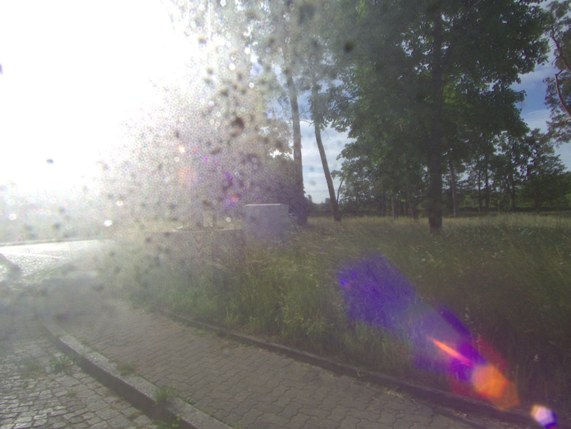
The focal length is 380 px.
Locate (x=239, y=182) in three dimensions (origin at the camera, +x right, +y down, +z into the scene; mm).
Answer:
(-2904, -1895, 23439)

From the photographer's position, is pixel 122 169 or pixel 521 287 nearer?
pixel 521 287

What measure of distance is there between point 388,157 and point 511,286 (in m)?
13.6

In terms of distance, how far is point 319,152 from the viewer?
32.9 metres

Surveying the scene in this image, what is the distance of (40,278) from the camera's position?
32.2ft

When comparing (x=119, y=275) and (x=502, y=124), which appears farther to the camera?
(x=502, y=124)

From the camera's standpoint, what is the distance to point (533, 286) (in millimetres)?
3595

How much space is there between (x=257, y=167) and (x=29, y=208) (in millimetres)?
49746

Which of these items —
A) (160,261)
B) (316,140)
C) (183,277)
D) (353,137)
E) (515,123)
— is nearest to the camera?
(183,277)

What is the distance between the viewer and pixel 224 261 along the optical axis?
5761 mm

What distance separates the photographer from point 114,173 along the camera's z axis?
4424 centimetres

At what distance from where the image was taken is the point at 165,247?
22.2 feet

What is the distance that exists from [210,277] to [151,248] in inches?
78.3

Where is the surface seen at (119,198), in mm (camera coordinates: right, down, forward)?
(-19912, -1887, 44918)

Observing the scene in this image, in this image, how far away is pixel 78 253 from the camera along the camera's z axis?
15941 millimetres

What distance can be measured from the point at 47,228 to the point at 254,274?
25.2 m

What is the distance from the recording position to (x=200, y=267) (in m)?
6.53

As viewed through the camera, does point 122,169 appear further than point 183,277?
Yes

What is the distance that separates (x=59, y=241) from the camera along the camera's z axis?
2267 centimetres

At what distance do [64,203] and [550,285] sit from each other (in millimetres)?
51433

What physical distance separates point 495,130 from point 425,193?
14.3 feet

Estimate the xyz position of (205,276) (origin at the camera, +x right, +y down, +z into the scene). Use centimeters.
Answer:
(-118, 87, 549)

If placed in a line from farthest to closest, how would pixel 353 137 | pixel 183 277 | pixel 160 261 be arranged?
1. pixel 353 137
2. pixel 160 261
3. pixel 183 277
